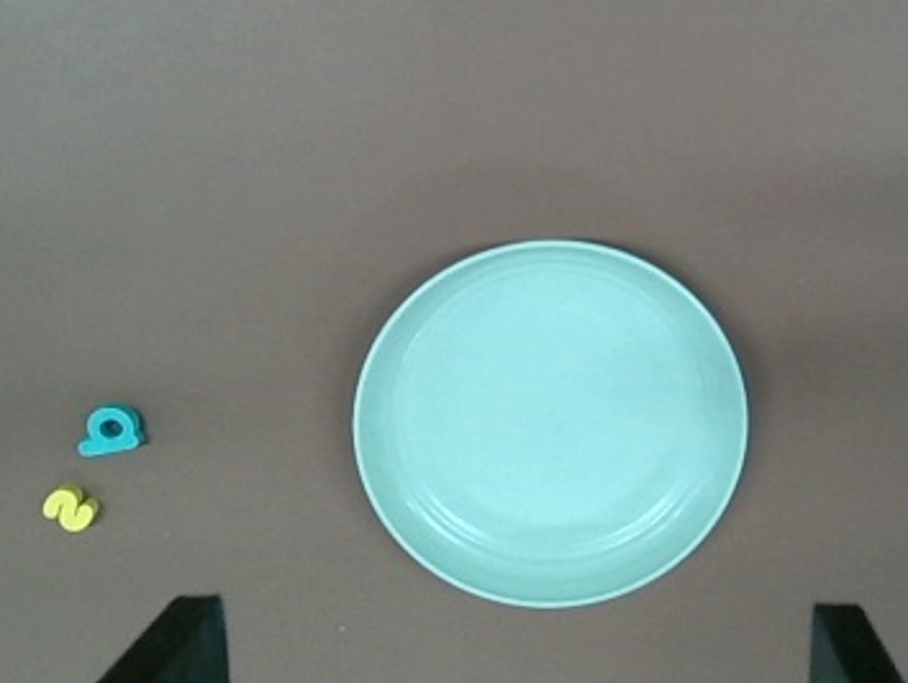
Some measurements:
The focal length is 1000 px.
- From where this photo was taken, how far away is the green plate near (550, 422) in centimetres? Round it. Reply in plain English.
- In camera coordinates, the green plate has a depth of 52 centimetres.
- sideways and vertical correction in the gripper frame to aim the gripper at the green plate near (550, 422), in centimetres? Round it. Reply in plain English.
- To center the green plate near (550, 422) on the tool axis, the gripper moves 1 centimetre to the left and 6 centimetres down.
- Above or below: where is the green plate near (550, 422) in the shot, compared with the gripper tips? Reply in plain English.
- In the shot, the green plate near (550, 422) is above the gripper tips.
